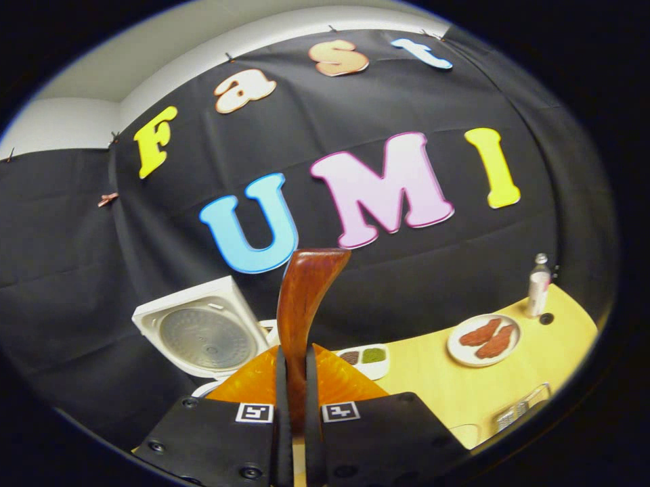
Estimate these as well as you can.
- closer one (the spot at pixel (204, 318), the spot at pixel (320, 404)): the spot at pixel (320, 404)
- camera range to the spot at pixel (242, 106): 59.3 cm
- the spot at pixel (251, 179) to the spot at pixel (382, 121) straight line: 46.6 cm
